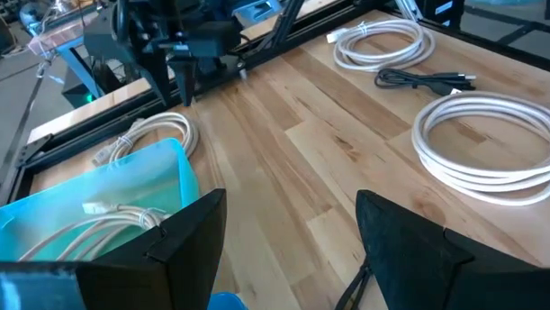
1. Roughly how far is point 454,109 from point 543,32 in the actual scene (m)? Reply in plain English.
The distance separating point 454,109 and point 543,32 is roughly 2.268 m.
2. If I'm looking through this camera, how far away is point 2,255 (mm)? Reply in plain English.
From where the picture was taken, point 2,255 is about 346 mm away.
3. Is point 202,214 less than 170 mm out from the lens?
Yes
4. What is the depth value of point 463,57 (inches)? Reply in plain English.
Point 463,57 has a depth from the camera of 17.3 in.
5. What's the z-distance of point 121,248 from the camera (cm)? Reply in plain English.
Point 121,248 is at a depth of 6.2 cm.
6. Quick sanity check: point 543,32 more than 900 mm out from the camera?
Yes
